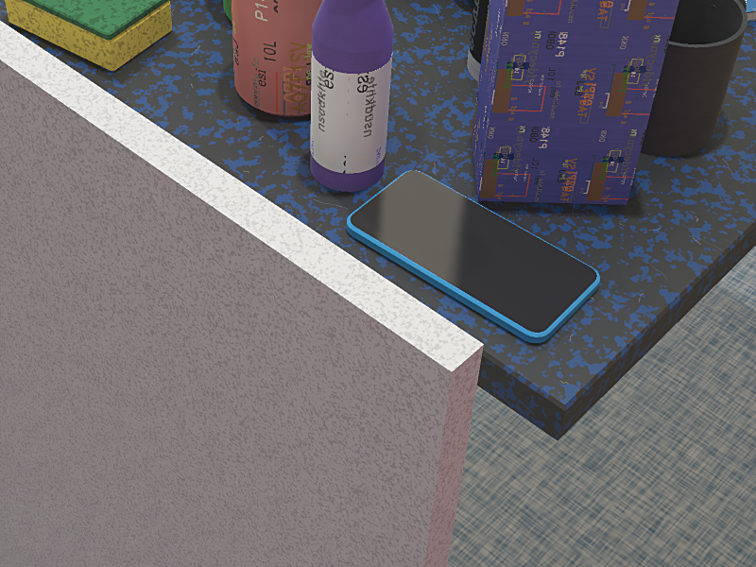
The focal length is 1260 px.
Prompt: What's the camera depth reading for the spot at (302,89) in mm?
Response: 809

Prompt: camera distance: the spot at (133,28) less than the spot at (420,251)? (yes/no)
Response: No.

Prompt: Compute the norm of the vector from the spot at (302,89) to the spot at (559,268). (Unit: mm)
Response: 207

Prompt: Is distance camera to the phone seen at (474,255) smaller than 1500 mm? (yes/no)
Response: Yes.

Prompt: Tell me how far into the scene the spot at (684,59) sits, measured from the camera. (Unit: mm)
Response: 767

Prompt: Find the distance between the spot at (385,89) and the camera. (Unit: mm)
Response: 740

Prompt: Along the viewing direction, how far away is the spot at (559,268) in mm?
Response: 733

